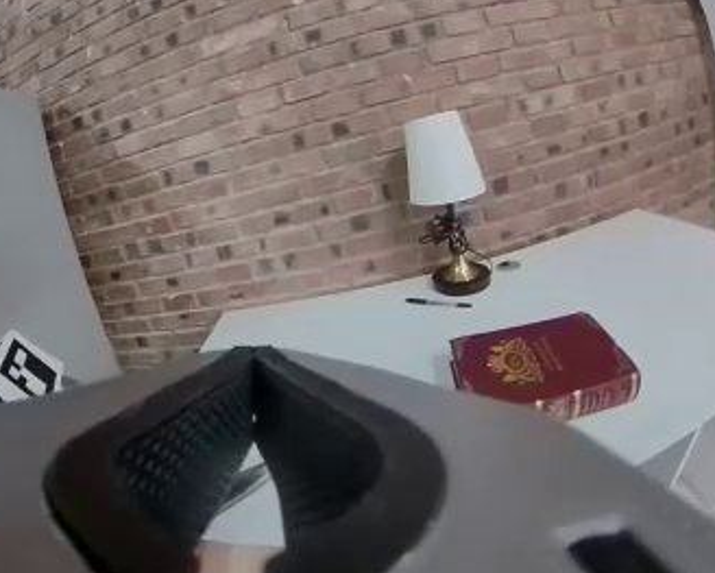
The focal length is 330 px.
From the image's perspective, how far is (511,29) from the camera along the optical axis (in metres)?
0.66

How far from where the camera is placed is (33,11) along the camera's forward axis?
42.6 centimetres

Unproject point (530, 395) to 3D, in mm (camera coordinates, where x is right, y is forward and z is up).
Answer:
(208, 407, -135)

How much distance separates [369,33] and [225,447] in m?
0.83

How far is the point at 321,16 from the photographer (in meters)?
0.60

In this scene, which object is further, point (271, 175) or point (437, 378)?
point (271, 175)

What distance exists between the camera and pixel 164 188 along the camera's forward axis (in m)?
0.72

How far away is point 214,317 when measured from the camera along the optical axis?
2.912ft

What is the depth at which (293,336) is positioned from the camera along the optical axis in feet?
2.38

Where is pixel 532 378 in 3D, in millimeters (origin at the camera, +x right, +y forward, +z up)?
(221, 430, -121)

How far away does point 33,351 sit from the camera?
18.8cm

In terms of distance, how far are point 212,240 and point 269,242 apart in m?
0.15

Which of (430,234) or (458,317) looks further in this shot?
(430,234)

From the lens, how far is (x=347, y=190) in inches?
30.68

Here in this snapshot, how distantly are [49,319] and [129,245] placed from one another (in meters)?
0.30

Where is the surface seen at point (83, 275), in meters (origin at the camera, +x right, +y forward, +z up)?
(-0.749, 0.726, -0.017)

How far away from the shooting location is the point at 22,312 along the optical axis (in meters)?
0.51

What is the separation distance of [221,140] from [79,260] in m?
0.61

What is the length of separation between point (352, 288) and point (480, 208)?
382 millimetres

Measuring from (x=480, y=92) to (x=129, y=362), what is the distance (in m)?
1.29

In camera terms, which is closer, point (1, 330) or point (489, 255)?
point (1, 330)
